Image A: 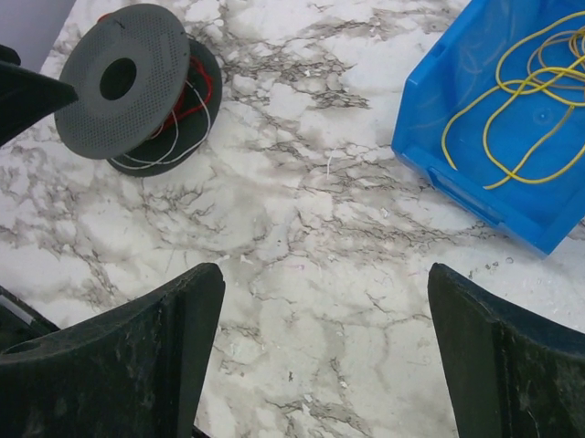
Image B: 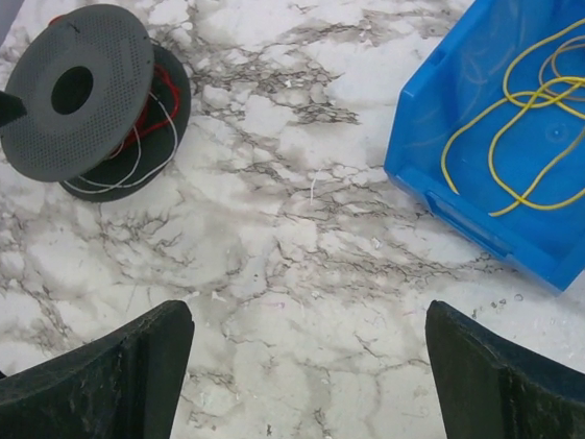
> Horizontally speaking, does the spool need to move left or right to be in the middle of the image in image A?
Right
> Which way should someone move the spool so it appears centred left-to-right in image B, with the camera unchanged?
Right
